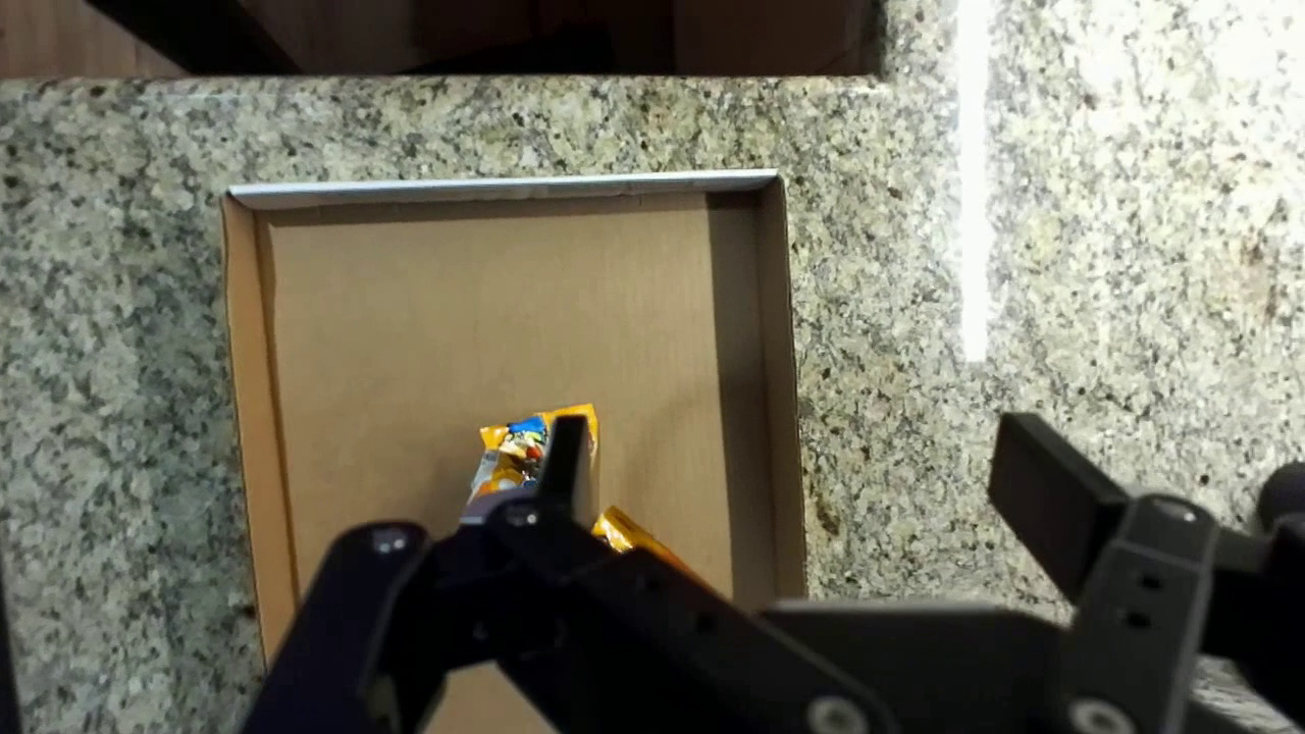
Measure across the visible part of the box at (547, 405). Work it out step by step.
Physical size ≈ 32.7 cm
Opposite edges: (238, 423), (794, 391)
Size in the image = √((794 - 238)² + (423 - 391)²) = 557 px
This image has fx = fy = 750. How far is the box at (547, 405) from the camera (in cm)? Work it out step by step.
Distance = focal length · physical size / size in the image = 750 · 32.7 / 557 = 44.0 cm
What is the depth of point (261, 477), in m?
0.43
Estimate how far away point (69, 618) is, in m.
0.45
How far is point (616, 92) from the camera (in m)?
0.48
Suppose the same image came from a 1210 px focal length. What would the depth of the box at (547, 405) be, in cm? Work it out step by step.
Distance = focal length · physical size / size in the image = 1210 · 32.7 / 557 = 71.0 cm
